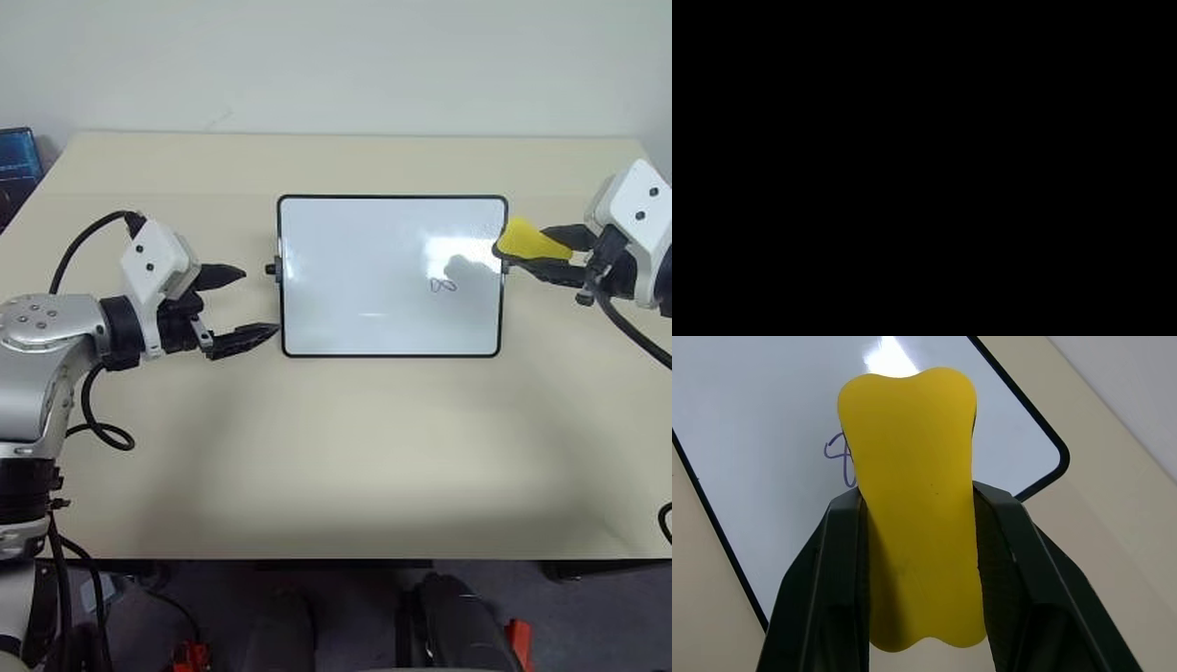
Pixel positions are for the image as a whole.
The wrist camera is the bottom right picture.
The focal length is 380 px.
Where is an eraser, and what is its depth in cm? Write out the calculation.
Position in the image: (913, 518)
Opposite edges: (905, 377), (922, 638)
Size in pixels = sqrt((922 - 905)^2 + (638 - 377)^2) = 262 px
Actual size ≈ 6.2 cm
Distance = focal length * actual size / size in pixels = 380 * 6.2 / 262 = 9.0 cm
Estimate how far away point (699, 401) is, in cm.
26.2
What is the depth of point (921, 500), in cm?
8.9
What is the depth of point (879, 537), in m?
0.088
